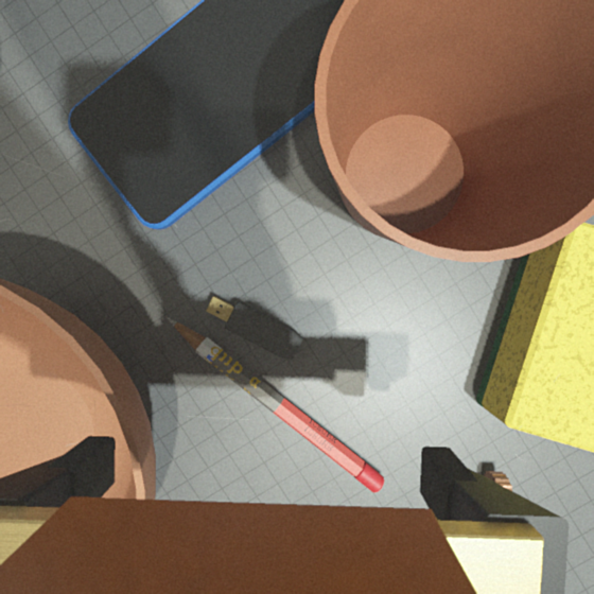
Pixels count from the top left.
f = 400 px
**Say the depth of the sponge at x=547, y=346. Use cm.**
17

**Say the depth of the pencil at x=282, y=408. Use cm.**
20

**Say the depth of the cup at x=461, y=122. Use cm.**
18

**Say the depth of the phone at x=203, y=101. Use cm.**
20

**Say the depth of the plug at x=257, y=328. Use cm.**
20

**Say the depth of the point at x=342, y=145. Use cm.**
17

